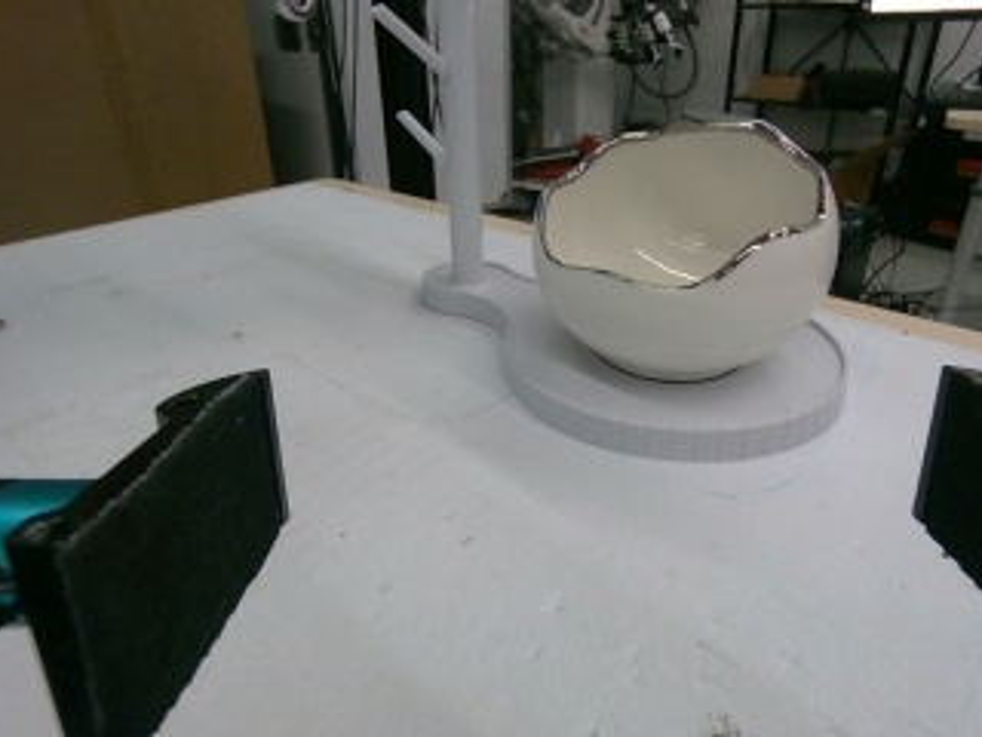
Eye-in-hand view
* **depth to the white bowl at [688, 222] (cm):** 34
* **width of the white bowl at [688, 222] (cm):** 12
